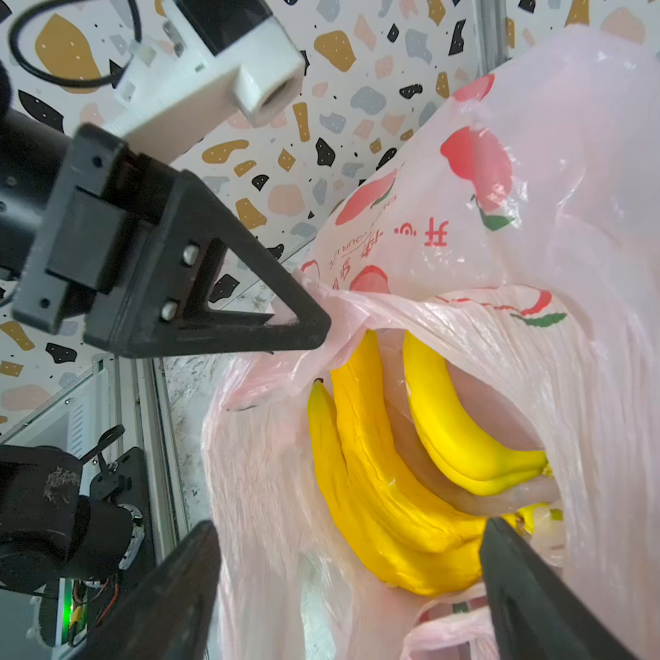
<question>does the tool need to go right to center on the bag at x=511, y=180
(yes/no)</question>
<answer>yes</answer>
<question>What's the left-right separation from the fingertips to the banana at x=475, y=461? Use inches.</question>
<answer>3.4 inches right.</answer>
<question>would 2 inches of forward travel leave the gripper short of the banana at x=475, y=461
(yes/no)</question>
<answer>yes</answer>
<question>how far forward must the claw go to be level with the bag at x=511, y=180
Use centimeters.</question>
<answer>About 17.5 centimeters.</answer>
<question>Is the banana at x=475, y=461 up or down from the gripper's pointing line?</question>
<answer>Down.</answer>
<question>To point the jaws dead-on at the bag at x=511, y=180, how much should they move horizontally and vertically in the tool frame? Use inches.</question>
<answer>3.7 inches right, 2.5 inches up.</answer>
